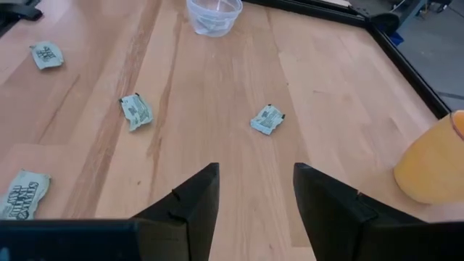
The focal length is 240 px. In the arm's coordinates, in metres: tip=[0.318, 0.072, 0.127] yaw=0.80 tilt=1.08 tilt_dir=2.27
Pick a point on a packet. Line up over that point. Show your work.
Packet: at (267, 119)
Spot straight below the gripper: (216, 249)
Offset right in the image ≈ 0.063 m
Offset up in the image ≈ 0.167 m
Image right, in the arm's axes = (cos(yaw), sin(yaw)) = (cos(0.80), sin(0.80)) = (0.697, 0.717)
Image up, in the arm's axes = (-sin(yaw), cos(yaw)) = (-0.717, 0.697)
Move = offset right × image right + offset up × image up = 0.063 × (0.697, 0.717) + 0.167 × (-0.717, 0.697) = (-0.076, 0.162) m
Goal = tip + move = (0.318, 0.072) + (-0.076, 0.162) = (0.242, 0.234) m
Distance to move = √((-0.076)² + 0.162²) = 0.179 m
Lined up to begin with (within 0.02 m)? 0.179 ≥ 0.02, so no
